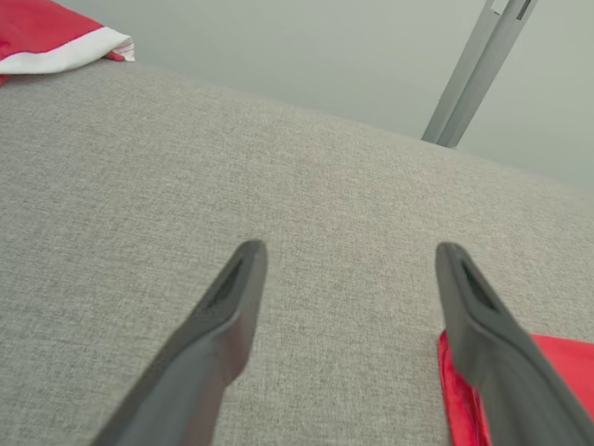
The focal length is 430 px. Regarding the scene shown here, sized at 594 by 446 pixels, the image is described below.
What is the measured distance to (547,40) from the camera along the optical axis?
0.633 meters

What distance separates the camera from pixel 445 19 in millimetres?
620

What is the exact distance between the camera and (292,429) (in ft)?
0.538

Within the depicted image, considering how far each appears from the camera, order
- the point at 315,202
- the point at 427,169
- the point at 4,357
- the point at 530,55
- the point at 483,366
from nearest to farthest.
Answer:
1. the point at 483,366
2. the point at 4,357
3. the point at 315,202
4. the point at 427,169
5. the point at 530,55

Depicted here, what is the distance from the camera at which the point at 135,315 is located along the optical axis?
18.5cm

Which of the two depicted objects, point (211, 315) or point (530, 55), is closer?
point (211, 315)

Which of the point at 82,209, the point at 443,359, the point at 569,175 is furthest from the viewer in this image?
the point at 569,175

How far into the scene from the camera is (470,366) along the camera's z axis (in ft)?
0.262

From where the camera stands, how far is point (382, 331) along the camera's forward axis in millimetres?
207

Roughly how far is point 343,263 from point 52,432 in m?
0.150

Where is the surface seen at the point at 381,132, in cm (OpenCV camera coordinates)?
(8.4, -9.0, 41.5)

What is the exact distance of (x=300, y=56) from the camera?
26.14 inches

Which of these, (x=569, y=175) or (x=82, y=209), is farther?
(x=569, y=175)

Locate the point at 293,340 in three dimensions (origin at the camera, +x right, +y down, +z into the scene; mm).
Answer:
(-1, 54, 192)

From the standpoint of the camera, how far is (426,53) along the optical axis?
25.63 inches

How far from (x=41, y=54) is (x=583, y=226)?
458 millimetres

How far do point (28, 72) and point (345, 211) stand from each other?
0.777ft

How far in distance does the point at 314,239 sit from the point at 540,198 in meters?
0.261

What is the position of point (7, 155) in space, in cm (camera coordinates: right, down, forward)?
(-15.9, -3.7, 24.3)

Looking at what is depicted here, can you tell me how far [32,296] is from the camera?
181 mm

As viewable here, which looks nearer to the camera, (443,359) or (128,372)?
(128,372)

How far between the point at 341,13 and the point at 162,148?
456 millimetres

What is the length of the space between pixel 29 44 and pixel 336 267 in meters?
0.274
